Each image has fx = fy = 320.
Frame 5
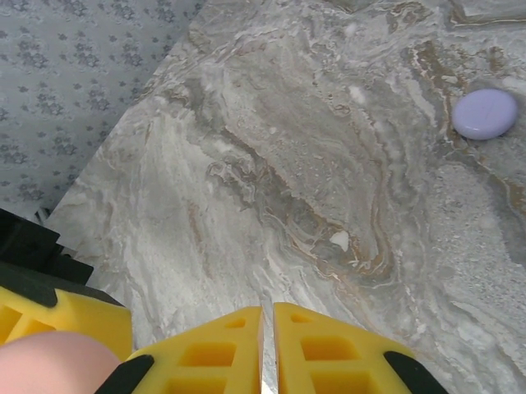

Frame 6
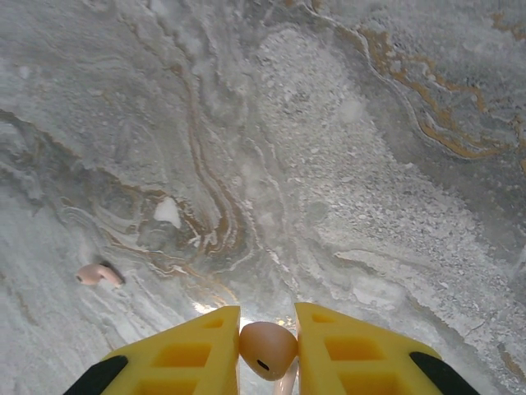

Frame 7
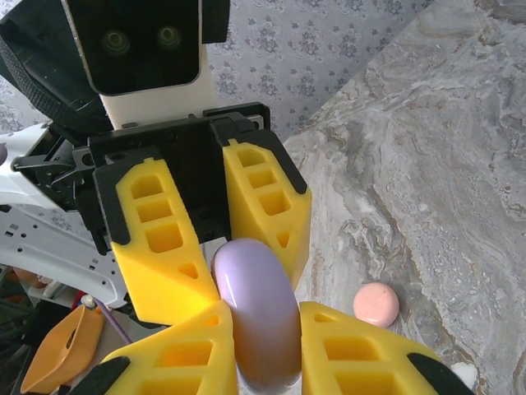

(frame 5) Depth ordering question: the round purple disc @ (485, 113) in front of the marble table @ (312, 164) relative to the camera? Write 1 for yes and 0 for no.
1
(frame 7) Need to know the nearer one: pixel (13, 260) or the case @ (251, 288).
case @ (251, 288)
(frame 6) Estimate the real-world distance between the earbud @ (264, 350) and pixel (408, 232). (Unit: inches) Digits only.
3.9
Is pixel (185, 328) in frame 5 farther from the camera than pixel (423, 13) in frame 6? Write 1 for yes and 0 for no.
1
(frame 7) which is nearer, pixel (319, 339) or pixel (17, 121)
pixel (319, 339)
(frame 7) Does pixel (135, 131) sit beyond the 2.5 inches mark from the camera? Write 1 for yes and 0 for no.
1
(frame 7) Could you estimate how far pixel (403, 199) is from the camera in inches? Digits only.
16.0
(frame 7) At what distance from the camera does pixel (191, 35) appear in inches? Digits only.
4.7
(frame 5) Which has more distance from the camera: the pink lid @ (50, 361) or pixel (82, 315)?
pixel (82, 315)
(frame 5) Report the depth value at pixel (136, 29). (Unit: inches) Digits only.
24.8
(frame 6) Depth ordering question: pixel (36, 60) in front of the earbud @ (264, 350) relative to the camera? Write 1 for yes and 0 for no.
0
